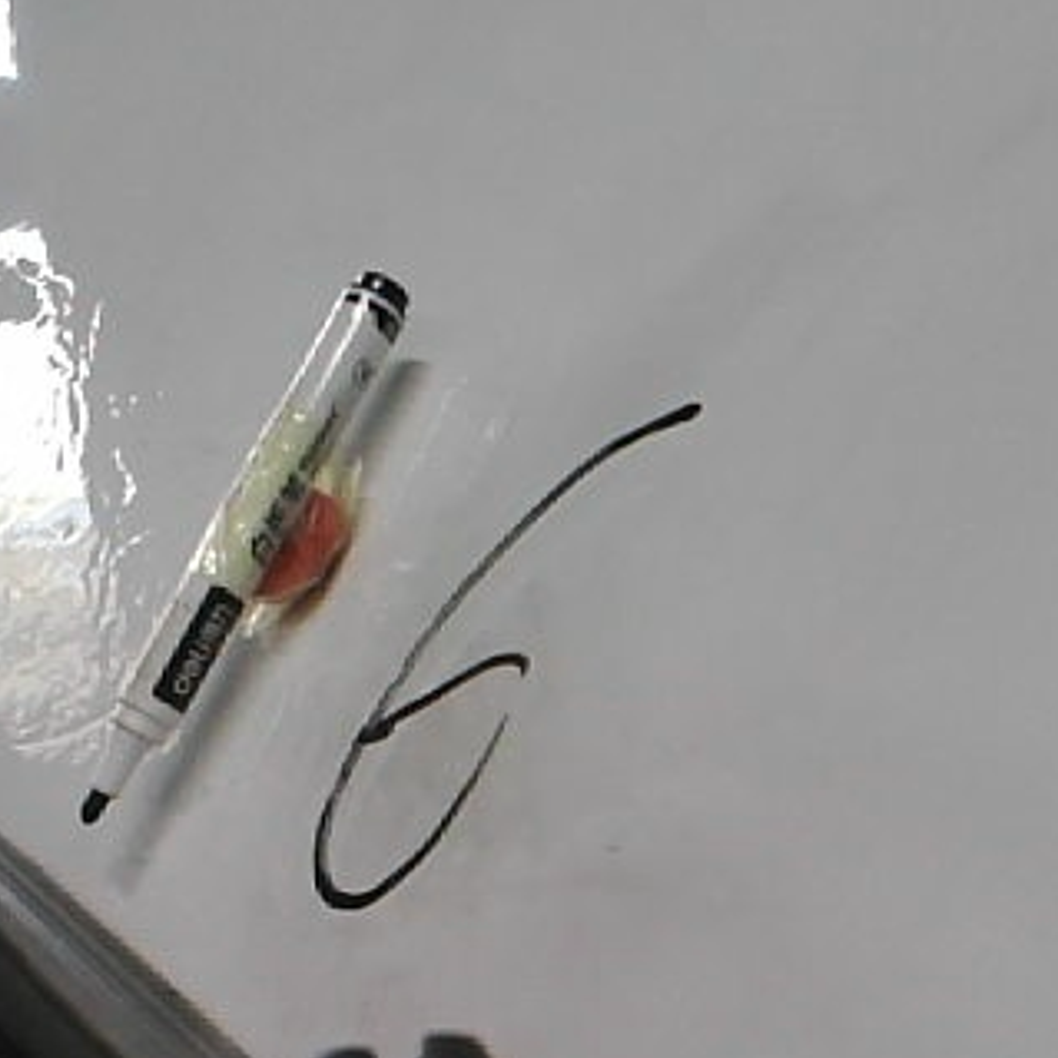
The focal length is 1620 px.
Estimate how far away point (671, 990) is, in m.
0.259
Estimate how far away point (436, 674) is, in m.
0.331
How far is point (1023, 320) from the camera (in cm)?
27.7
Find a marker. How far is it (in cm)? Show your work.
Pixel: (356, 339)
Edge pixels: (86, 821), (387, 279)
Size in pixels = sqrt((387 - 86)**2 + (821 - 279)**2) = 620 px
Physical size ~ 13.8 cm
Depth = focal length * physical size / size in pixels = 1620 * 13.8 / 620 = 36.1 cm
